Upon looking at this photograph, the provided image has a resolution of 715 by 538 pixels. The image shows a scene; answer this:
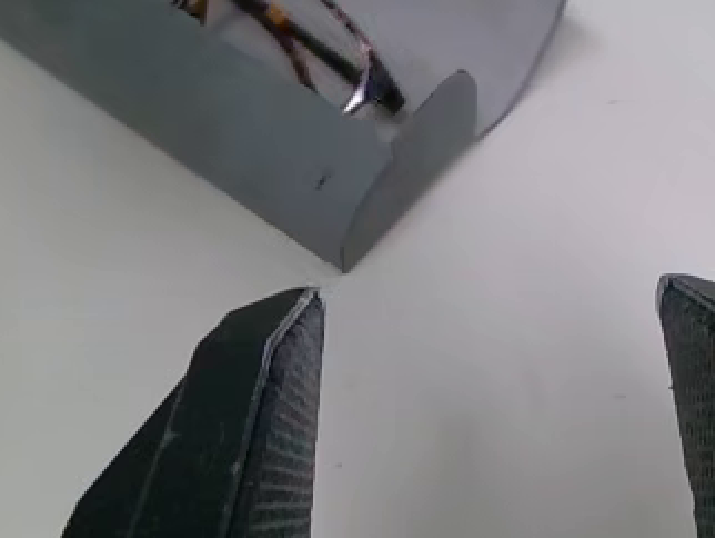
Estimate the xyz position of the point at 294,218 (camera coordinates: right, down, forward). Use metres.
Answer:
(-0.014, -0.011, 0.197)

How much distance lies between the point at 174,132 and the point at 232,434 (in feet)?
0.483

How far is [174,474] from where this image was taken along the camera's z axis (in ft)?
0.217

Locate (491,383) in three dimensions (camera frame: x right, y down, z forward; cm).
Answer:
(2.8, 2.3, 17.9)

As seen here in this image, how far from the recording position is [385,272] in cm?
20.0

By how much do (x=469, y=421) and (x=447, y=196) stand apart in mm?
68

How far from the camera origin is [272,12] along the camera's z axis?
244mm

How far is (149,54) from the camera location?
0.200m

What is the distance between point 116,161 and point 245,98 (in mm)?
41

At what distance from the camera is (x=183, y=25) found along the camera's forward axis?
197mm

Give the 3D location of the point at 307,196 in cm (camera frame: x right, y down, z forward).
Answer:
(-1.1, -1.6, 19.2)

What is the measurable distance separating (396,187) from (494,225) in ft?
0.093

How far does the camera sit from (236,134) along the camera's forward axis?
0.640ft

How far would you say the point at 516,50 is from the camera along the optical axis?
0.813 feet

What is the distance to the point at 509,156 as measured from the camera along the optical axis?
0.230m

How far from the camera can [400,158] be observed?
19.9 cm
